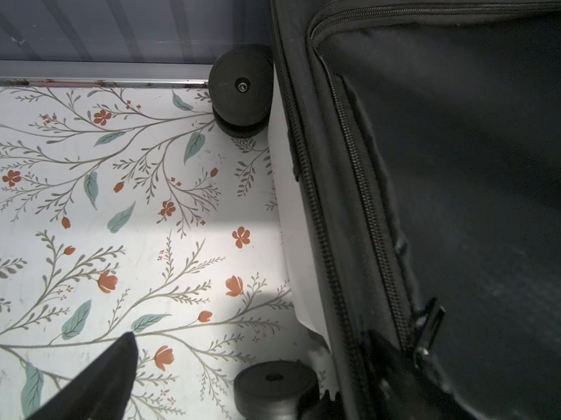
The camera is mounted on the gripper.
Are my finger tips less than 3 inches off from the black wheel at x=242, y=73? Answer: no
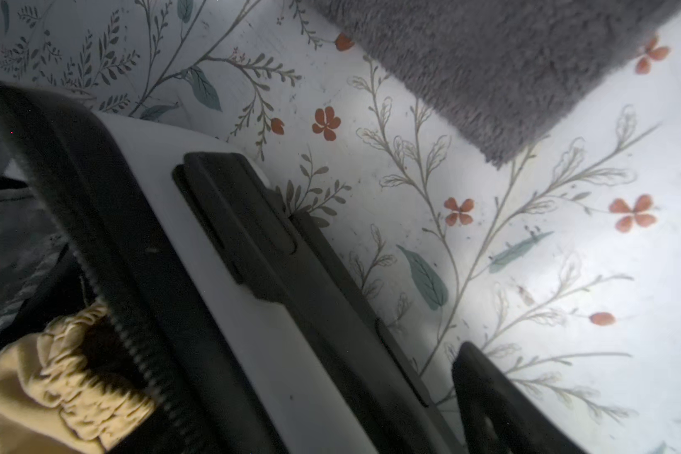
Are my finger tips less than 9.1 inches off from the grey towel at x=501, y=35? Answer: yes
